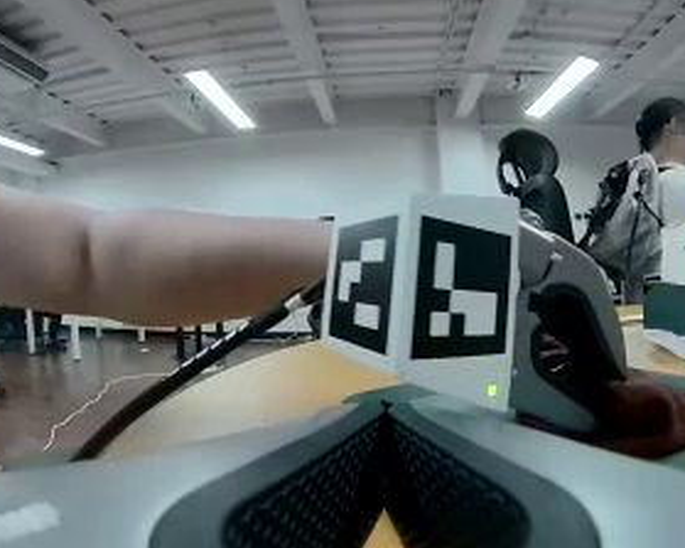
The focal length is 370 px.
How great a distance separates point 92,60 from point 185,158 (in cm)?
163.7

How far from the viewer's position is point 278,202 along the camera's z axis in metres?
4.394

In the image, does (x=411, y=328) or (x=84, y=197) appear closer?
(x=411, y=328)

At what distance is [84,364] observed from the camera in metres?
3.408

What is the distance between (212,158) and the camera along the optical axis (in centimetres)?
445.4

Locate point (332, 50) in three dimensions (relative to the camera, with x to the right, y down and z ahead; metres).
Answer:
(-0.144, -2.160, 3.237)

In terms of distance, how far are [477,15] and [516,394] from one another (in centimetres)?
344.8

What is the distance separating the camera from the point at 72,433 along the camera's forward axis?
1954 millimetres

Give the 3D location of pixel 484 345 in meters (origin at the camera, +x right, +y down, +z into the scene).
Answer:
(0.055, 0.029, 0.139)

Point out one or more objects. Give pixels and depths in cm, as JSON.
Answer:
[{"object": "cloth", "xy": [673, 416], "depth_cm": 15.7}]

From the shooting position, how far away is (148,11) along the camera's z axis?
2.503 meters

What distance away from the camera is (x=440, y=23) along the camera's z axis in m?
2.763

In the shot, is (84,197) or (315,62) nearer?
(315,62)

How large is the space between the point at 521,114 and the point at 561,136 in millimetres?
614

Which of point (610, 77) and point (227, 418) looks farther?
point (610, 77)

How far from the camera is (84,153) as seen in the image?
461.5 cm

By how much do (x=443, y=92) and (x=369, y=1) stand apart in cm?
181.2

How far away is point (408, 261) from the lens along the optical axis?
12.5 centimetres
